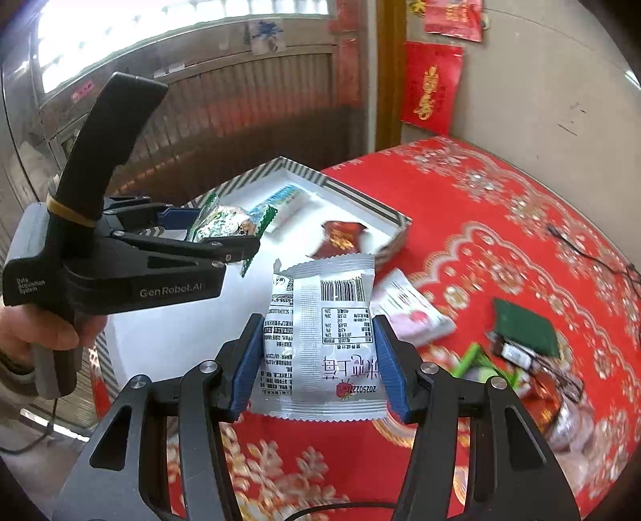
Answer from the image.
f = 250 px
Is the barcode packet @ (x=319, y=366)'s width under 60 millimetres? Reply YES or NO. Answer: YES.
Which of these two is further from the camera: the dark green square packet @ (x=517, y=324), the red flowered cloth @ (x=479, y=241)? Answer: The red flowered cloth.
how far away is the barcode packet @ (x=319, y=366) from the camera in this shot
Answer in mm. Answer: 100 millimetres.
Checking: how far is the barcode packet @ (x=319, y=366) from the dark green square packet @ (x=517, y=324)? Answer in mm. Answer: 200 millimetres.
